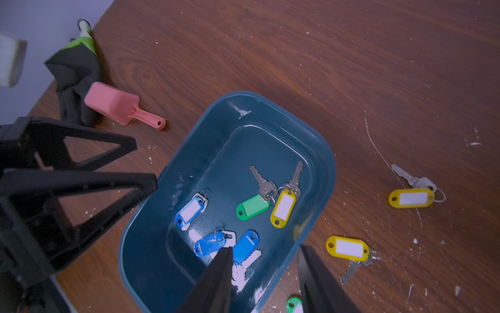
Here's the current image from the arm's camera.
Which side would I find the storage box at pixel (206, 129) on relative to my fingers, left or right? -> Going by the photo, left.
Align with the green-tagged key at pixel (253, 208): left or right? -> The green-tagged key at pixel (253, 208)? left.
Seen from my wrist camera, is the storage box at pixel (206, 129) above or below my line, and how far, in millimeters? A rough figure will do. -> Estimate: 17 millimeters up.
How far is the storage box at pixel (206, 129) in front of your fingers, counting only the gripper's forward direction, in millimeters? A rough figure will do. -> Around 156 millimeters to go.
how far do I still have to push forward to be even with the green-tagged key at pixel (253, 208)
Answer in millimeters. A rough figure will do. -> The green-tagged key at pixel (253, 208): 127 millimeters.
